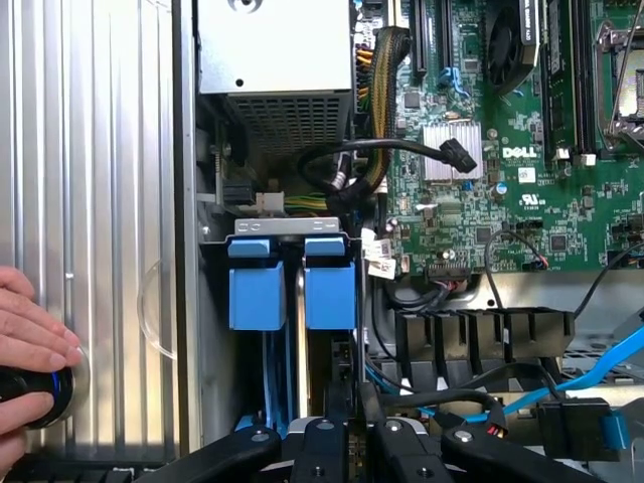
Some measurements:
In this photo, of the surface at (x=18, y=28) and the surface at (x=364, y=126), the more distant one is the surface at (x=18, y=28).
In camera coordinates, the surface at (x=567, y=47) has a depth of 28.8 cm.
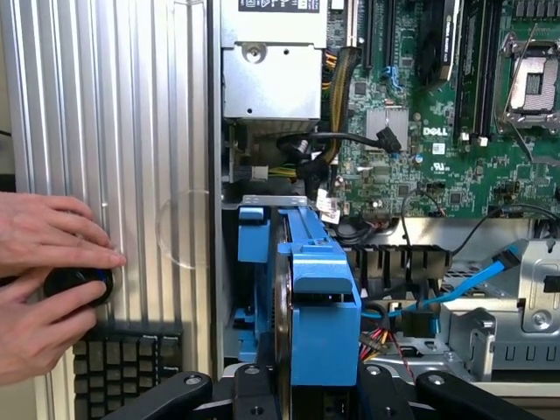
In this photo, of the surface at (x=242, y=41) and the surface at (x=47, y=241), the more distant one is the surface at (x=47, y=241).
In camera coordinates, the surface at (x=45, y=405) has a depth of 43.2 cm.
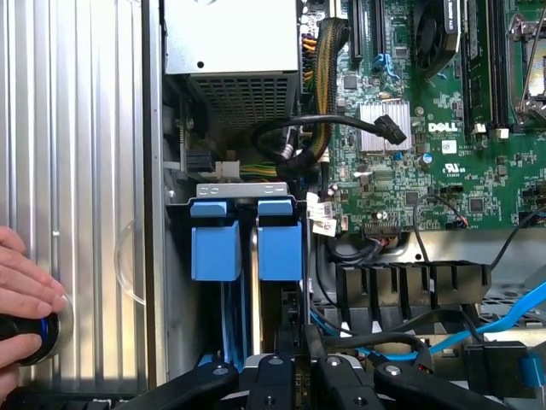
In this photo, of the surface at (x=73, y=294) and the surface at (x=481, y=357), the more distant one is the surface at (x=73, y=294).
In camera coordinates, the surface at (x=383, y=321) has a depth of 22.0 cm.
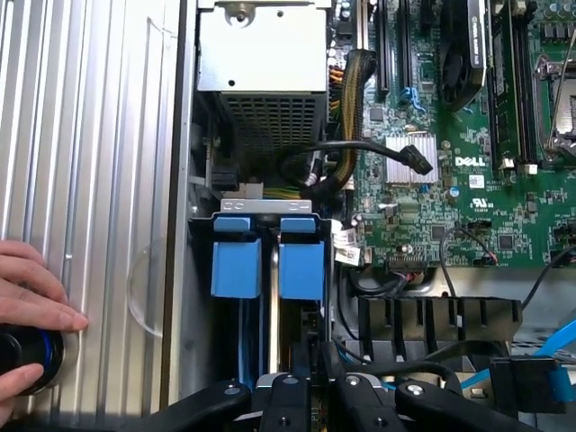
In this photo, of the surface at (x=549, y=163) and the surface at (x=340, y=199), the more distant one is the surface at (x=549, y=163).
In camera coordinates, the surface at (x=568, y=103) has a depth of 31.6 cm.
